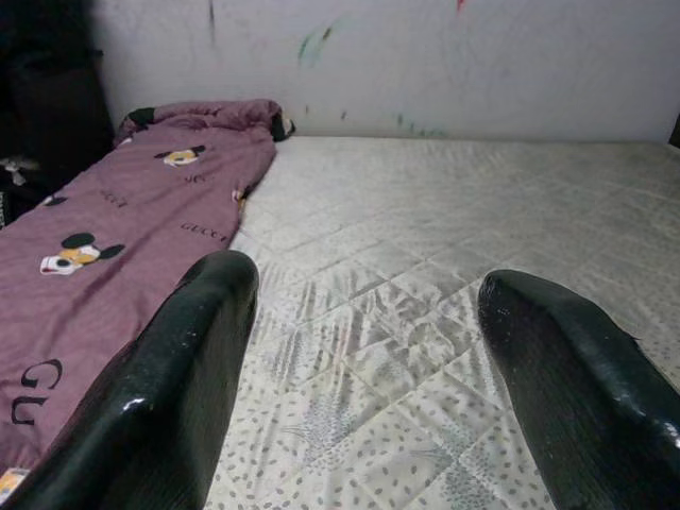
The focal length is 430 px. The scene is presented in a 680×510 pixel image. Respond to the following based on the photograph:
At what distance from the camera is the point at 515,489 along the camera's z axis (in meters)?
0.443

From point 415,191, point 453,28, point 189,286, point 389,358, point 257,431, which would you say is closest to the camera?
point 189,286

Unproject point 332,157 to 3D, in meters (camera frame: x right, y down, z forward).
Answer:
(-0.029, -0.281, 1.245)

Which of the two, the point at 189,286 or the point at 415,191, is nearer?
the point at 189,286

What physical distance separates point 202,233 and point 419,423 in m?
0.549

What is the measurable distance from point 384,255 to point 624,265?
1.450 ft

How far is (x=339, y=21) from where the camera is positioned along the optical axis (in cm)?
126.1

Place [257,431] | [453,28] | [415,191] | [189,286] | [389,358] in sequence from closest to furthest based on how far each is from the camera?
[189,286] < [257,431] < [389,358] < [415,191] < [453,28]

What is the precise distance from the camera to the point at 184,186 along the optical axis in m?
1.016

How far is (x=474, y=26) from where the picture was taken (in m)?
1.239

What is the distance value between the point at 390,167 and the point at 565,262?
21.39 inches

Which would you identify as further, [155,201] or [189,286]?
[155,201]

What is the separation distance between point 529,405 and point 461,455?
44.9cm

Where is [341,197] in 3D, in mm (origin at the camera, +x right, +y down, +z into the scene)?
(-1, -138, 1027)

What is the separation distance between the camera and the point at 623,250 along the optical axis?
2.733ft

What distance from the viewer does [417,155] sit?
1261 mm

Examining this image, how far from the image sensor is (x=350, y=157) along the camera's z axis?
1244mm

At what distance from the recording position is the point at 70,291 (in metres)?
0.680

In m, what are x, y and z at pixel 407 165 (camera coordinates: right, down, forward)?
(0.181, -0.250, 1.198)

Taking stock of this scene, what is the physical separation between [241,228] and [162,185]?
10.57 inches

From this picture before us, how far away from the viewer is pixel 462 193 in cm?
104.4

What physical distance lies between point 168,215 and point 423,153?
740 mm
